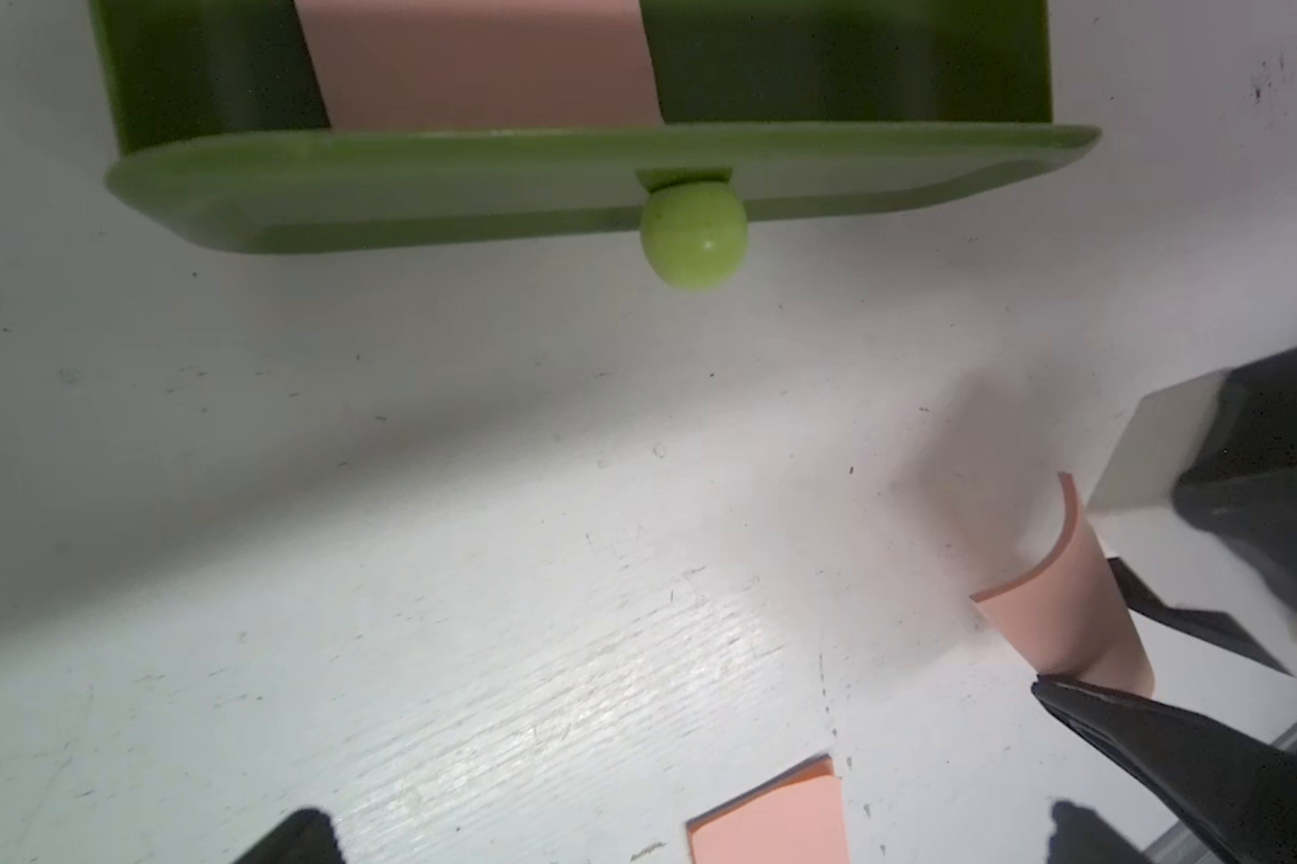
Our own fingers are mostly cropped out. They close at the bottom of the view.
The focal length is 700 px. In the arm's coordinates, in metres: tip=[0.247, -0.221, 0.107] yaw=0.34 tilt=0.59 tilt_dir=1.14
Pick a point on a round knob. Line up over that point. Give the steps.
Round knob: at (695, 216)
Going straight down, the gripper lands at: (551, 633)
Offset right in the image: about 0.022 m
Offset up in the image: about 0.093 m
Image right, in the arm's axes = (cos(yaw), sin(yaw)) = (cos(0.34), sin(0.34)) = (0.943, 0.333)
Image up, in the arm's axes = (-sin(yaw), cos(yaw)) = (-0.333, 0.943)
Move = offset right * image right + offset up * image up = 0.022 * (0.943, 0.333) + 0.093 * (-0.333, 0.943) = (-0.010, 0.095) m
Target = tip + move = (0.247, -0.221) + (-0.010, 0.095) = (0.237, -0.126) m
Distance to move = sqrt((-0.010)^2 + 0.095^2) = 0.096 m
Already lined up (within 0.02 m)? 0.096 >= 0.02, so no
